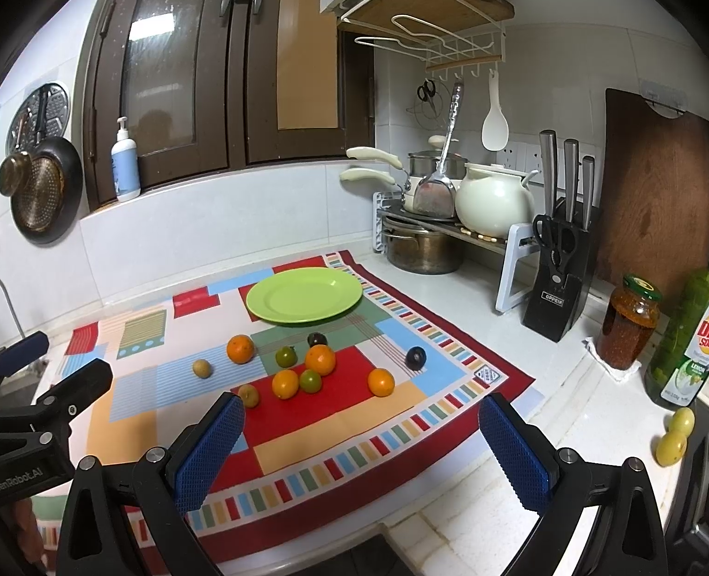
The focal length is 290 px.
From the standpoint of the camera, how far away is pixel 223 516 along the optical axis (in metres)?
0.172

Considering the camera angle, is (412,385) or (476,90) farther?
(476,90)

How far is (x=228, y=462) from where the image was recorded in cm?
22.7

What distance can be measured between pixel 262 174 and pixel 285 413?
1.598ft

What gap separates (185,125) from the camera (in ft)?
1.589

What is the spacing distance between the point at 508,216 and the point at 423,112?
15.71 inches

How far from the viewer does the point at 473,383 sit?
0.324 metres

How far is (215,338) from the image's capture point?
0.426 meters

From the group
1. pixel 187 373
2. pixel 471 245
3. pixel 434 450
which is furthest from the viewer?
pixel 471 245

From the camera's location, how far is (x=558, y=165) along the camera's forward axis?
0.440 meters

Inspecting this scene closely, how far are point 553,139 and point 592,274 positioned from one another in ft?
0.828

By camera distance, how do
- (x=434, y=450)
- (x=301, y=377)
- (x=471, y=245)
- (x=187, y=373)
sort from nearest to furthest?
(x=434, y=450)
(x=301, y=377)
(x=187, y=373)
(x=471, y=245)

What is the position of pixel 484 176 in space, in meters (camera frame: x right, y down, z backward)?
(0.217, -0.192, -0.419)

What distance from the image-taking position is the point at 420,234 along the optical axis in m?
0.589

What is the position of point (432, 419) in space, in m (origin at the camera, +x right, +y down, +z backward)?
(0.085, 0.143, -0.279)

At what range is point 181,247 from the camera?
52.7 cm

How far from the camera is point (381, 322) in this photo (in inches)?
18.17

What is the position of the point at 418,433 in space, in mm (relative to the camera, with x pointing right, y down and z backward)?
(67, 151, -263)

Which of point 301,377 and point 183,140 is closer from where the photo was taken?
point 301,377

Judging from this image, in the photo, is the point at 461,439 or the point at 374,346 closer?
the point at 461,439

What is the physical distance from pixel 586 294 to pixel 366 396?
1.410 ft

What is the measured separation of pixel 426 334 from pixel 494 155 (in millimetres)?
485

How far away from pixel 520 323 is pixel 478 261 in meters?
0.296
